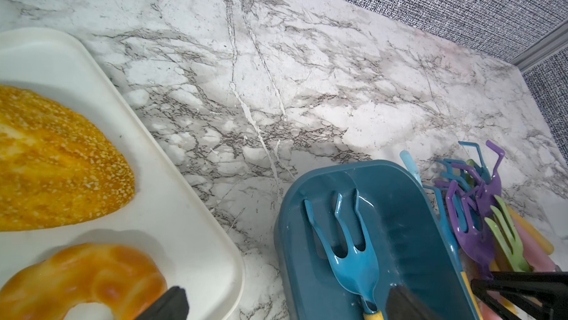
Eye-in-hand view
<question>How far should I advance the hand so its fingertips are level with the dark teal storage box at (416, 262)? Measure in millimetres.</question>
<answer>To be level with the dark teal storage box at (416, 262), the gripper must still advance 100 millimeters.</answer>
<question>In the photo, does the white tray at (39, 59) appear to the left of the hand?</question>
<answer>Yes.</answer>
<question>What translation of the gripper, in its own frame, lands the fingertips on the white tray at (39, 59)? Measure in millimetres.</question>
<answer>The fingertips will meet the white tray at (39, 59) after a gripper-frame move of 228 millimeters to the left, 87 millimeters up and 162 millimeters forward.</answer>
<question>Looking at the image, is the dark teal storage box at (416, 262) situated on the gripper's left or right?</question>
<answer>With respect to the fingers, the dark teal storage box at (416, 262) is located on the right.</answer>
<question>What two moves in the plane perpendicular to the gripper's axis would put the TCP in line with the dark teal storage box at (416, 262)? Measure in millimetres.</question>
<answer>The in-plane displacement from the gripper axis to the dark teal storage box at (416, 262) amounts to 139 millimeters to the right and 91 millimeters down.</answer>
